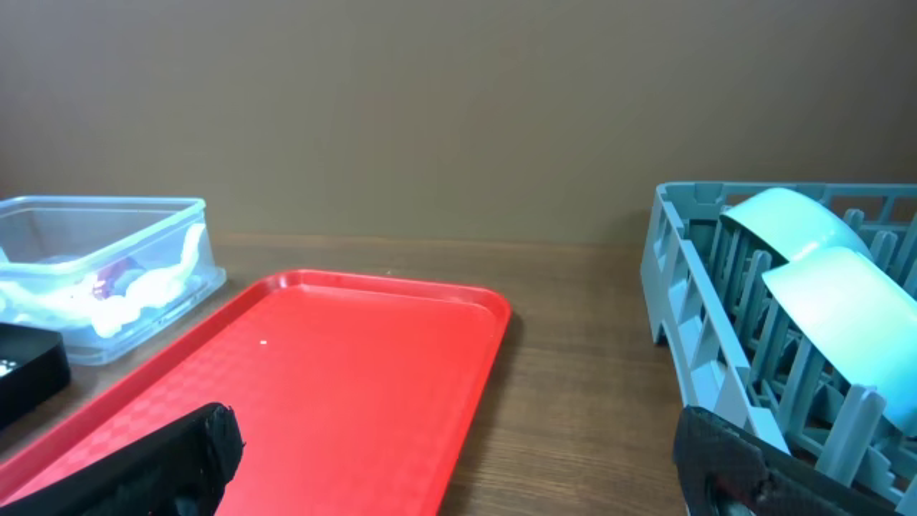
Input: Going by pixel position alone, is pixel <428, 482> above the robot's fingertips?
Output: No.
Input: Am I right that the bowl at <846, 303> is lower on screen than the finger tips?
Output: No.
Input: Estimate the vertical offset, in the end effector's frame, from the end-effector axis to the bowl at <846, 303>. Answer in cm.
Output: 5.8 centimetres down.
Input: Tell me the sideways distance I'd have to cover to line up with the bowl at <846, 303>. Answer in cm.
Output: 21.6 centimetres to the right.
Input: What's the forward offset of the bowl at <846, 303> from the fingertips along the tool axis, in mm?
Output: Approx. 151 millimetres.
